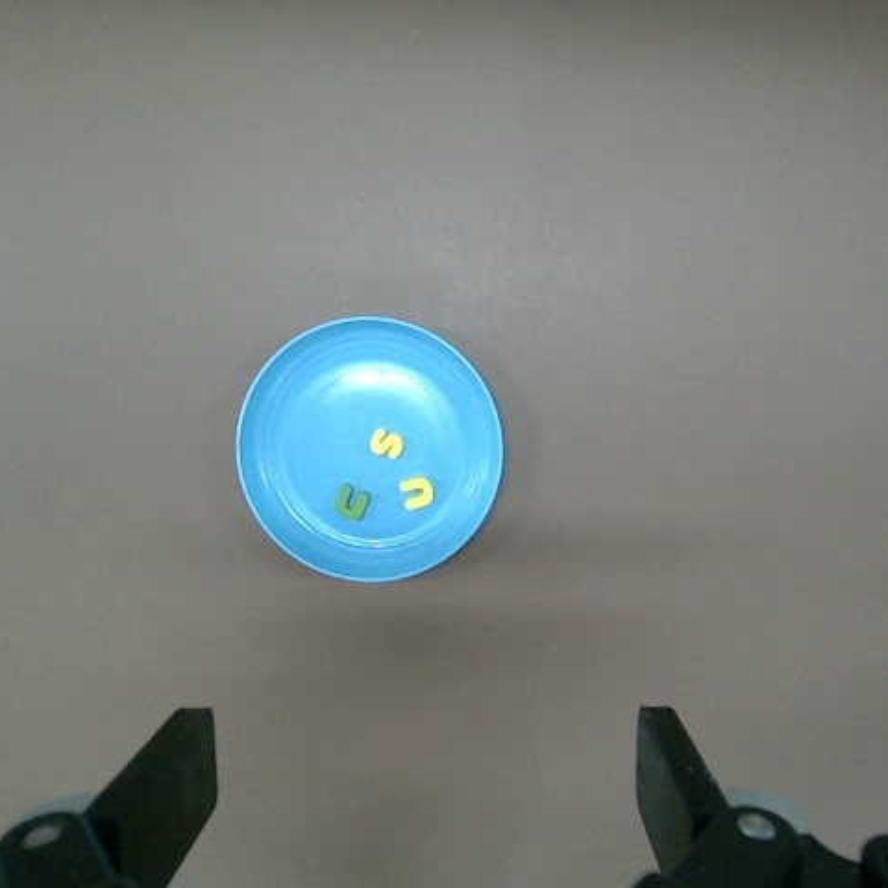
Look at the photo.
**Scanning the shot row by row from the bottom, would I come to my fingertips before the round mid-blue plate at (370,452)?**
Yes

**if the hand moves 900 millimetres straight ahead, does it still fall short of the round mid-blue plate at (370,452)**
No

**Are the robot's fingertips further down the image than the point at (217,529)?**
Yes

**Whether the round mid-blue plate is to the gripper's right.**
No

